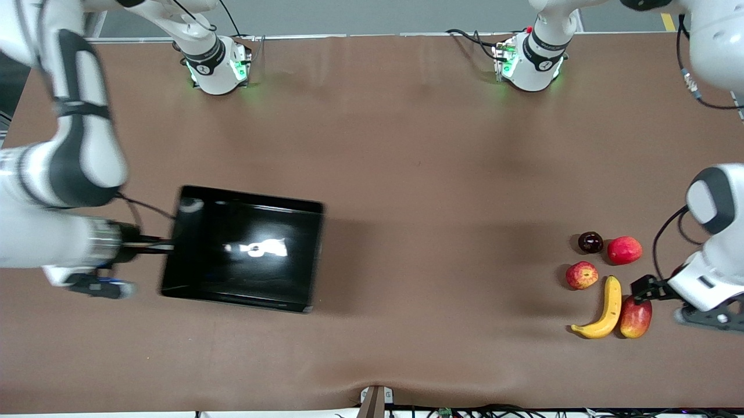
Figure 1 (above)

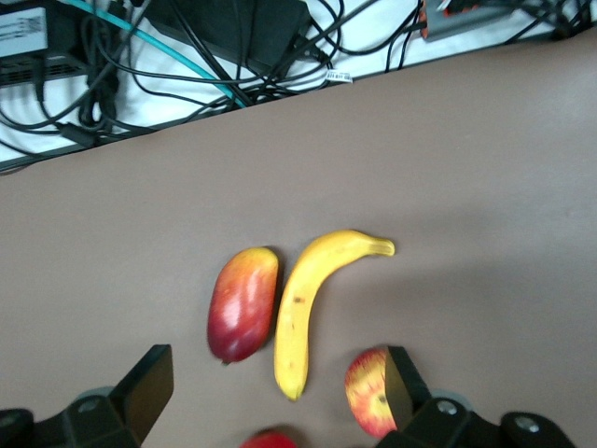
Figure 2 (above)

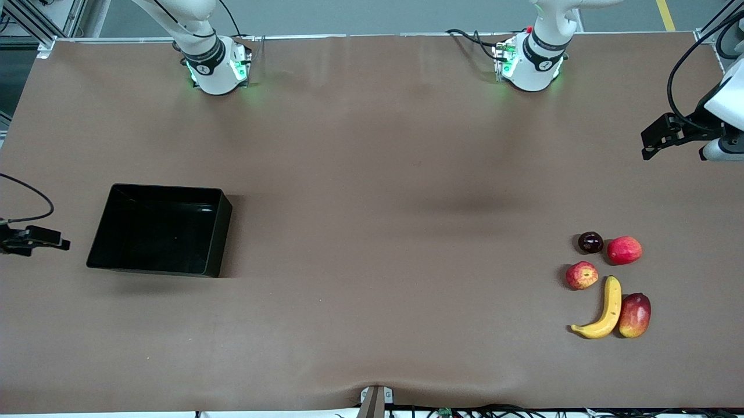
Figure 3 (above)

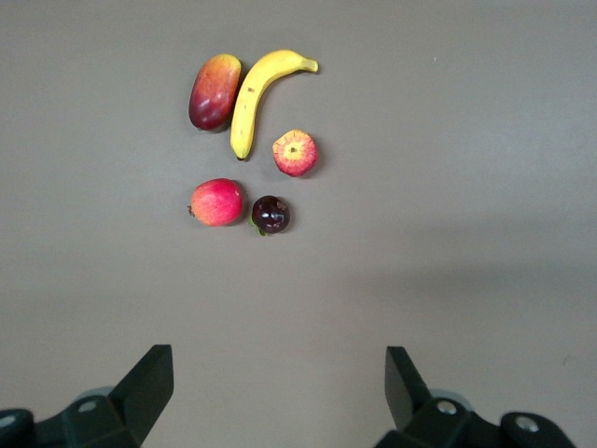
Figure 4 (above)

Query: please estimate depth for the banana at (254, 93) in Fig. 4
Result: 0.550 m.
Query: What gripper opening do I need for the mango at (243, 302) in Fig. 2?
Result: 0.063 m.
